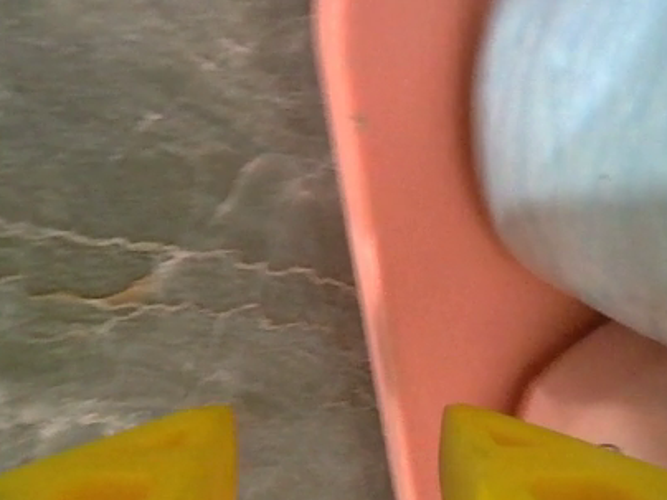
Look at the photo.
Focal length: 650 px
(1) Distance of pixel <108, 76> from camera < 0.11 m? (yes/no)
Solution: yes
(2) Distance of the pink tray located at <390, 132> from camera < 0.19 m? (yes/no)
Solution: yes
(3) Distance of pixel <639, 205> from camera < 0.2 m? (yes/no)
Solution: yes
